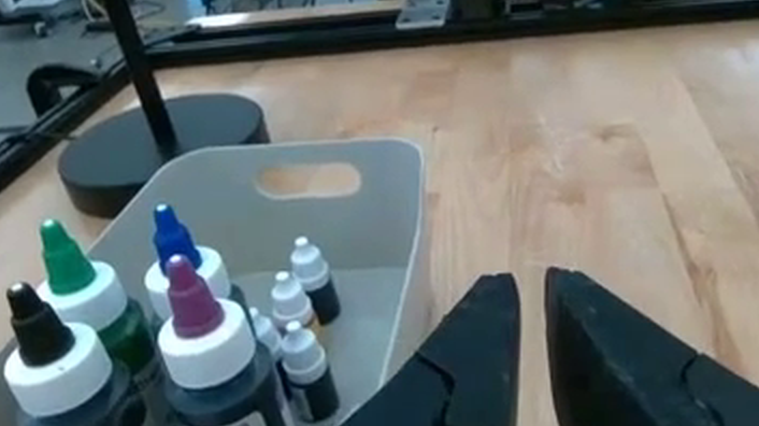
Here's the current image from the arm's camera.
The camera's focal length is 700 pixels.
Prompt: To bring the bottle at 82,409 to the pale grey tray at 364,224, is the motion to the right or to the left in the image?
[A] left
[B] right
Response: B

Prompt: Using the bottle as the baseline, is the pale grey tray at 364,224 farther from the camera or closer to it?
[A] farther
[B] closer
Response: A

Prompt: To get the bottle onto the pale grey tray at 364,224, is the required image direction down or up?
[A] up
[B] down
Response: A

